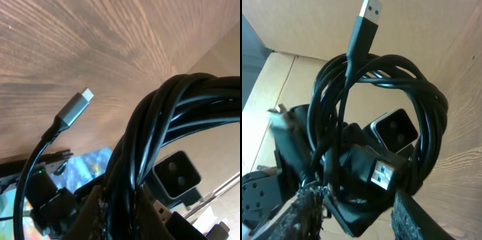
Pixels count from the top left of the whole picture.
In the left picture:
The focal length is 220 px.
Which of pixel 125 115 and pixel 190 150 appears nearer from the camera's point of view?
pixel 125 115

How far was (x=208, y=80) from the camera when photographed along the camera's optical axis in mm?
88

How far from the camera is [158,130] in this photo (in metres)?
0.082

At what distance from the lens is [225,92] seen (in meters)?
0.085

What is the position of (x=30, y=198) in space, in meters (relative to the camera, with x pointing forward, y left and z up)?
(0.431, 0.178, -0.156)

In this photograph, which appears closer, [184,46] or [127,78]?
[127,78]

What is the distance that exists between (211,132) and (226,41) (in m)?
0.371

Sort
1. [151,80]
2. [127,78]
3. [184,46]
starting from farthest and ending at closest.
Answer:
[151,80], [184,46], [127,78]

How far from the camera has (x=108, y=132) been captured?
2.583 ft

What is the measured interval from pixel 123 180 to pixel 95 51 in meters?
0.283

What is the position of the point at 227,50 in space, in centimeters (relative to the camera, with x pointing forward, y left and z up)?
(84.8, -42.7, 27.6)

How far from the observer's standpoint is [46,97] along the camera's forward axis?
33.7cm

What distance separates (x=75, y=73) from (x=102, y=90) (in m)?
0.122

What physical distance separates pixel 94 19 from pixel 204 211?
0.877 m

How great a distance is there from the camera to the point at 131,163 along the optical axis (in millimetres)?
80

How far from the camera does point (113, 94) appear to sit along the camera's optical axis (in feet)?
1.712

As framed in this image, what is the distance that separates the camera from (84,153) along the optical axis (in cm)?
76.5
